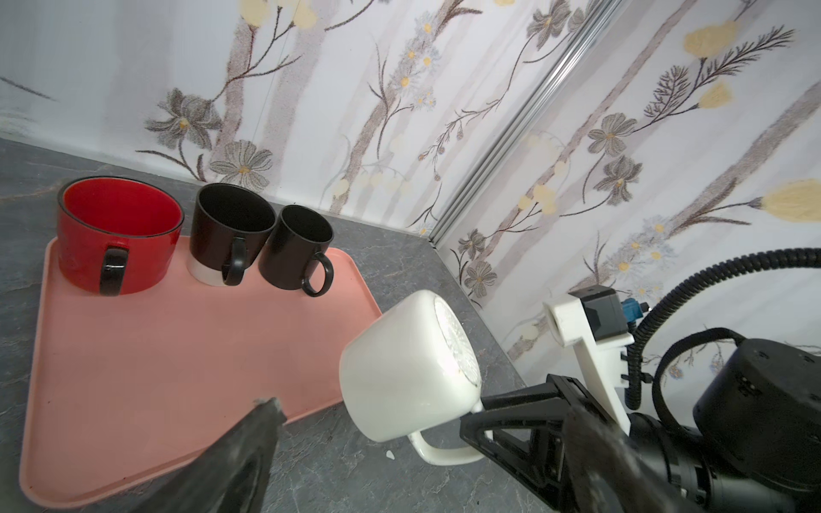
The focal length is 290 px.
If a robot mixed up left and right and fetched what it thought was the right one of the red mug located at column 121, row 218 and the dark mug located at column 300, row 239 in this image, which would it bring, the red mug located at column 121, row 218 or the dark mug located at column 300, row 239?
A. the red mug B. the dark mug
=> A
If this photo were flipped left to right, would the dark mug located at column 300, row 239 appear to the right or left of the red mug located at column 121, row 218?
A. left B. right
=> A
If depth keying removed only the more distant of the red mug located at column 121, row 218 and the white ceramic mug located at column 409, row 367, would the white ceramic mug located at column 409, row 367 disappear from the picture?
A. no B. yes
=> A
